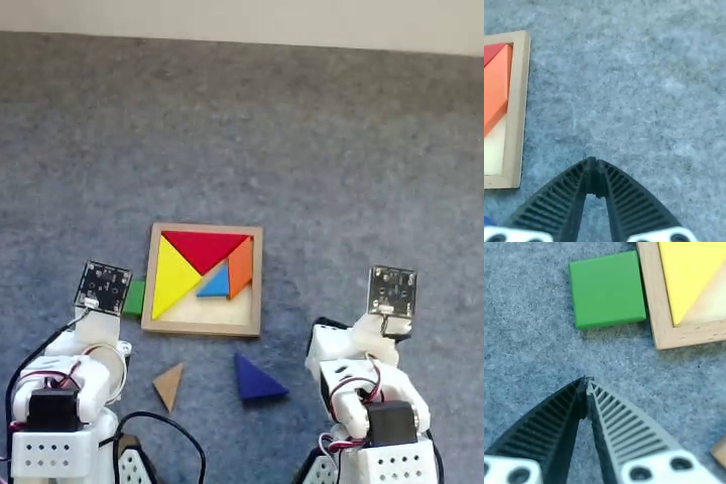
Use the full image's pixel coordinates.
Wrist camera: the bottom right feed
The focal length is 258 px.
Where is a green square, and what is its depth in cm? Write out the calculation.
Location: (608, 288)
Endpoints: (572, 296), (642, 284)
Size in pixels = sqrt((642 - 572)^2 + (296 - 284)^2) = 71 px
Actual size: about 3.4 cm
Distance = focal length * actual size / size in pixels = 258 * 3.4 / 71 = 12.4 cm
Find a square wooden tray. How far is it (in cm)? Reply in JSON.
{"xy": [657, 306], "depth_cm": 12.1}
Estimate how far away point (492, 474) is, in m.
0.070
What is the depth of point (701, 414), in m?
0.123
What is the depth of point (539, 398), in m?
0.133
